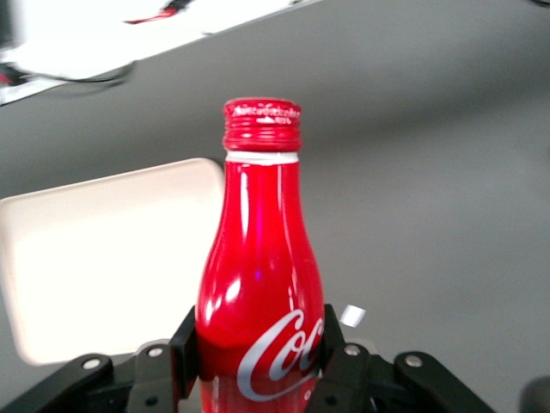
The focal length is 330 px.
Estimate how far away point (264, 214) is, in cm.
10.9
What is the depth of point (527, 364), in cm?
43.8
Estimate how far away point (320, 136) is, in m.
0.456
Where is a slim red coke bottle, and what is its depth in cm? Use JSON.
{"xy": [259, 313], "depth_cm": 10.6}
